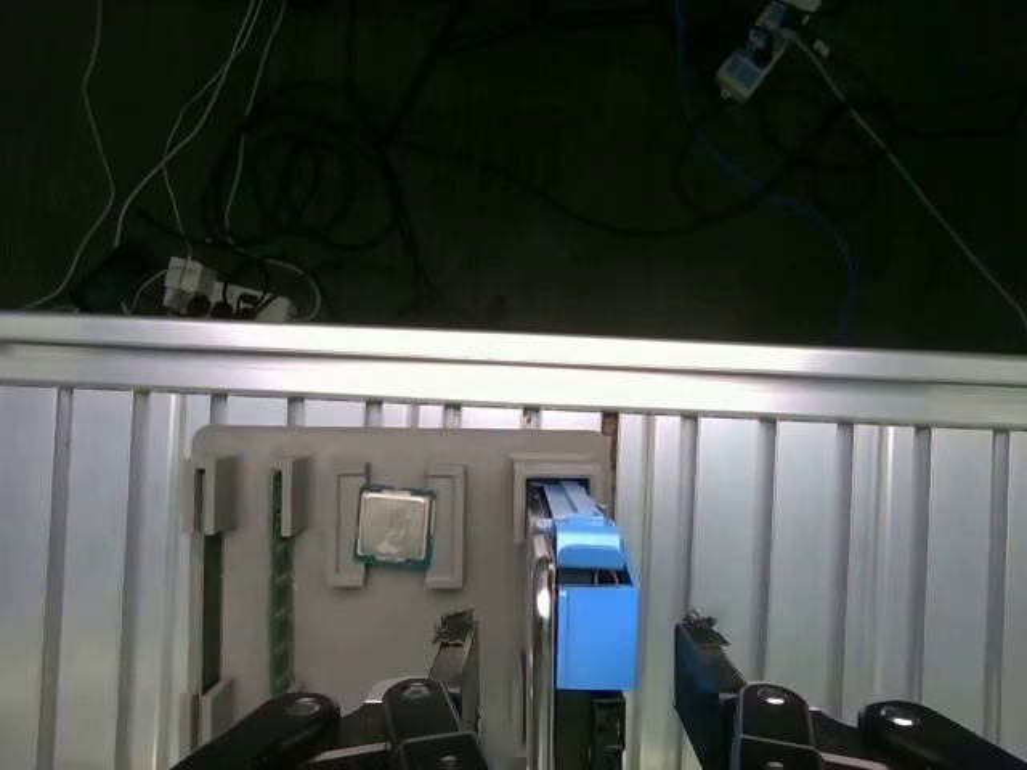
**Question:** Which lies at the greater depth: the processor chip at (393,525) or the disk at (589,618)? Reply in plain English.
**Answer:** The processor chip is further.

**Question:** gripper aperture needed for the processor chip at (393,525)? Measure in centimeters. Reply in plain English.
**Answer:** roughly 4 cm

